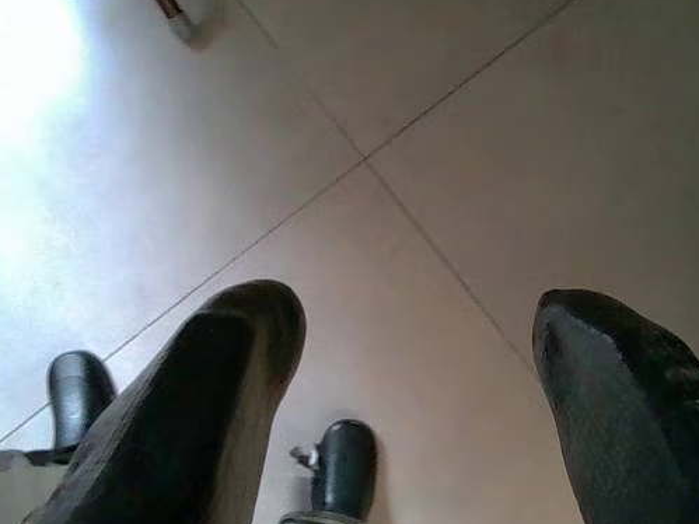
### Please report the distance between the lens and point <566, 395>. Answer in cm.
around 8.8 cm

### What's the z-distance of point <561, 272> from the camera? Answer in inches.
around 26.6 in

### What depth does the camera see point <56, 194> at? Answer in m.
around 0.706 m

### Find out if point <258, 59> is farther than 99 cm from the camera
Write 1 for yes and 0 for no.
0

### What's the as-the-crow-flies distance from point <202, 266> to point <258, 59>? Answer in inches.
around 10.5 in

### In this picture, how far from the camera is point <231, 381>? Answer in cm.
around 6.6 cm

